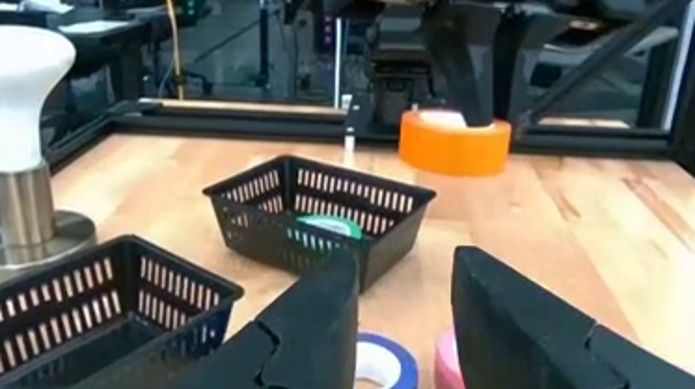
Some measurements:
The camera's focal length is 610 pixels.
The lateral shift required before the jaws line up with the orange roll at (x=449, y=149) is 4.4 cm right.
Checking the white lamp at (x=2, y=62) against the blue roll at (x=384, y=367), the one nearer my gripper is the blue roll.
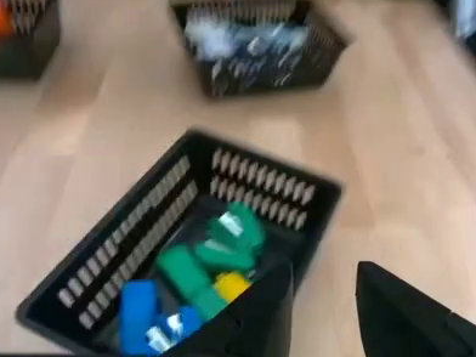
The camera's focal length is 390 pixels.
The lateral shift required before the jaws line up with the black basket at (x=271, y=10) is 2.8 cm left.
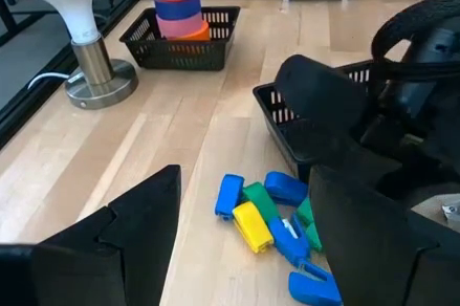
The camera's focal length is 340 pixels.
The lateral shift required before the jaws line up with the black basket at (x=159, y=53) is 8.7 cm left.
